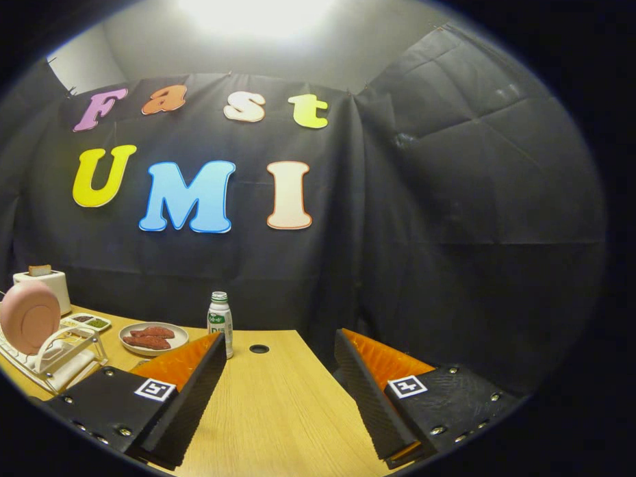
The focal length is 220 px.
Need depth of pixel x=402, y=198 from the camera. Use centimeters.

71.6 centimeters

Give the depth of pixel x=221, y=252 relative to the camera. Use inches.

28.1 inches

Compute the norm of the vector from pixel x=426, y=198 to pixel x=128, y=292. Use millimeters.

1069 millimeters

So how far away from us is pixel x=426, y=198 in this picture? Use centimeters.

62.7 centimeters

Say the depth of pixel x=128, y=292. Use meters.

0.566 meters

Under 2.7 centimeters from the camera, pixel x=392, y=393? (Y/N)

N

